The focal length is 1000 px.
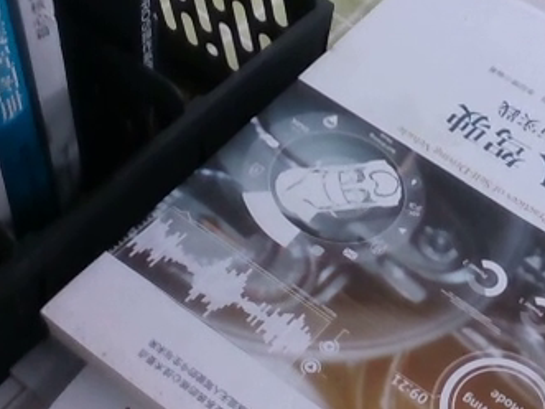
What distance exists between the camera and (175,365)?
0.323 meters

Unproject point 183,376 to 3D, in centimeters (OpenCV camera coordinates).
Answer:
(-2.7, 5.3, 32.1)

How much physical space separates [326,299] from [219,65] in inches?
7.15

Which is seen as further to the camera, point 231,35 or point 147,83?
point 231,35

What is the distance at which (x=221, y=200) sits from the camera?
361mm

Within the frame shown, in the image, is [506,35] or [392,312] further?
[506,35]

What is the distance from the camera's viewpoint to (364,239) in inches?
14.01

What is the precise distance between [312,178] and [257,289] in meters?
0.052

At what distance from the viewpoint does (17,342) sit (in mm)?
348

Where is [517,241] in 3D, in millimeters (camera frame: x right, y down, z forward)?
(89, 14, 358)

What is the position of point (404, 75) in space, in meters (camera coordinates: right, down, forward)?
(0.054, -0.053, 0.406)

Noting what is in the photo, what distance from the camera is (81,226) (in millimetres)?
336

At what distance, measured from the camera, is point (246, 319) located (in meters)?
0.334

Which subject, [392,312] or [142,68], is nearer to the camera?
[392,312]

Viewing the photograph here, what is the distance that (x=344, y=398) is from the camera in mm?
319

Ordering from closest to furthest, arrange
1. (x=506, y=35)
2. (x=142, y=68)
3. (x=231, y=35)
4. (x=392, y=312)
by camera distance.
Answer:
(x=392, y=312) < (x=142, y=68) < (x=506, y=35) < (x=231, y=35)

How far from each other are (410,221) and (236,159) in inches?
2.70

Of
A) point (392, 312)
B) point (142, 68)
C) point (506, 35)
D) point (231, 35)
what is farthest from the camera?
point (231, 35)

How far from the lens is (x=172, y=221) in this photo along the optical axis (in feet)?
1.161

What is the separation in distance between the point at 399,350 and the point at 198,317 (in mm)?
66

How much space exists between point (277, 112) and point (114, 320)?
0.349 feet

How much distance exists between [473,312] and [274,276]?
0.226ft

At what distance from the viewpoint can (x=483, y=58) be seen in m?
0.416
